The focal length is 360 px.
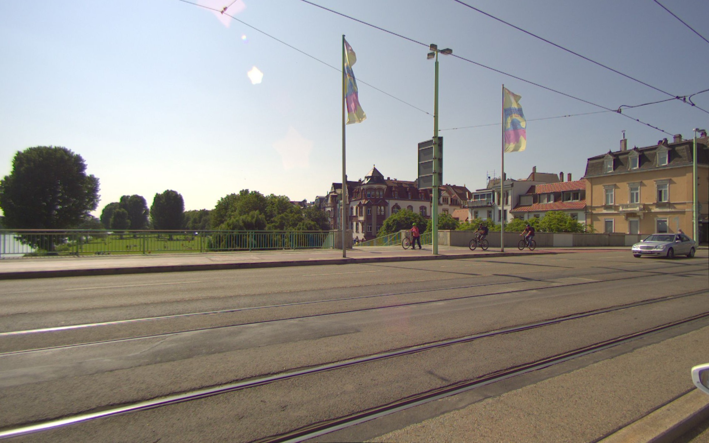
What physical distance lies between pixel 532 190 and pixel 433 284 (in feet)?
178

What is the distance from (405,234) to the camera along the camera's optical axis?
22744 mm

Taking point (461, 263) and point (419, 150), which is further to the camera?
point (419, 150)

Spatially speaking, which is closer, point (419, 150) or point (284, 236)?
point (419, 150)

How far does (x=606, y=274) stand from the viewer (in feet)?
36.0

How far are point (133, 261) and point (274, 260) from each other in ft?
16.0

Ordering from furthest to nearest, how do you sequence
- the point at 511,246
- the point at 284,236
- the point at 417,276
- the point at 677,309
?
1. the point at 284,236
2. the point at 511,246
3. the point at 417,276
4. the point at 677,309

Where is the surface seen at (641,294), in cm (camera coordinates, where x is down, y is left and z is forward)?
(146, -616, 788)

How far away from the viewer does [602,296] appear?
748cm

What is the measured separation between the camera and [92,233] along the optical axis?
15.9 m

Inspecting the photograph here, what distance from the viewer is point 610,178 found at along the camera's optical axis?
44.8 meters

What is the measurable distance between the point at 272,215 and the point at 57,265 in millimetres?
57418

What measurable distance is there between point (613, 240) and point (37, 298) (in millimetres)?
41416

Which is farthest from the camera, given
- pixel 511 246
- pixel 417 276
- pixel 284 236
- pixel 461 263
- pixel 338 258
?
pixel 284 236

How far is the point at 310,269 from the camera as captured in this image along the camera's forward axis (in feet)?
40.7

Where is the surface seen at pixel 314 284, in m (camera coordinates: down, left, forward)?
(1.44, 1.07, 9.08)

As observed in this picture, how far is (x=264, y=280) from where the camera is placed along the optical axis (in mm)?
9683

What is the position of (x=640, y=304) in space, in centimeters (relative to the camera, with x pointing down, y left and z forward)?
(144, -529, 679)

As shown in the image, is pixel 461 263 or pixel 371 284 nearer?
pixel 371 284

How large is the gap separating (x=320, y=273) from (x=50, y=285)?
6750 mm

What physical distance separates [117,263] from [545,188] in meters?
58.3

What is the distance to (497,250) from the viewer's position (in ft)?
70.2

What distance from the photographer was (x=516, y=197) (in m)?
59.6
